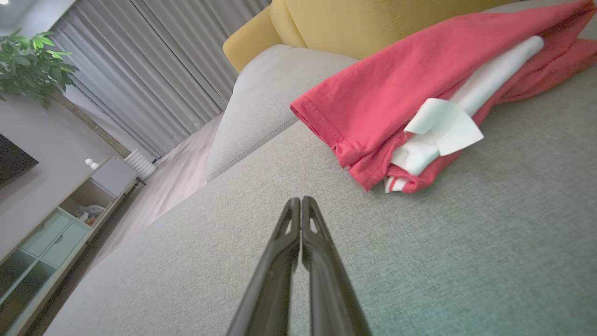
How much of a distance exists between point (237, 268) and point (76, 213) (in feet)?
9.382

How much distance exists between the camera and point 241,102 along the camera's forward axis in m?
0.882

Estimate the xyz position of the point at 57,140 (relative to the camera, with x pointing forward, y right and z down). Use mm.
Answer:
(2416, -2667, -509)

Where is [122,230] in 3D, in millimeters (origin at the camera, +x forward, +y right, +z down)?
(2007, -1570, 387)

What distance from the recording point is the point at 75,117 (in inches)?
107.95

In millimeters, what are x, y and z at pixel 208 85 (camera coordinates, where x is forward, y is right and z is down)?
(3349, -1325, -1485)

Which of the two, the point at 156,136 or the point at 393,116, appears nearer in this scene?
the point at 393,116

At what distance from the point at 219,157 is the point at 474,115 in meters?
0.586

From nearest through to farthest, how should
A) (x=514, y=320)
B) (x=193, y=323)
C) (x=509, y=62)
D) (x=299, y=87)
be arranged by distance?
1. (x=514, y=320)
2. (x=509, y=62)
3. (x=193, y=323)
4. (x=299, y=87)

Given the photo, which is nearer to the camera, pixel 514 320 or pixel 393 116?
pixel 514 320

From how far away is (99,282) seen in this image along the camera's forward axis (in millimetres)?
397

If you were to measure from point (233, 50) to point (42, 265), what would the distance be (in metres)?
2.523

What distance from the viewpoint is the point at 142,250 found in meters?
0.373

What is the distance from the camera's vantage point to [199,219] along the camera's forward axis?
1.068ft

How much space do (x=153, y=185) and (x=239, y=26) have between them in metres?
2.351

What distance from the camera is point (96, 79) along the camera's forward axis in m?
3.052

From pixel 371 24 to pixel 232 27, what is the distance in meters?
3.256

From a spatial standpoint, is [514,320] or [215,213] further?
[215,213]

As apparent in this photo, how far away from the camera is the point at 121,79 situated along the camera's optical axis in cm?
310.8

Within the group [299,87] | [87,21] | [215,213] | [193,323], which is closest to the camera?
[193,323]

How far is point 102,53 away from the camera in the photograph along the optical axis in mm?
2922

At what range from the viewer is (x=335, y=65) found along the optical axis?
0.627 m

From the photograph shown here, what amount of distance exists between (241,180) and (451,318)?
28.6 centimetres
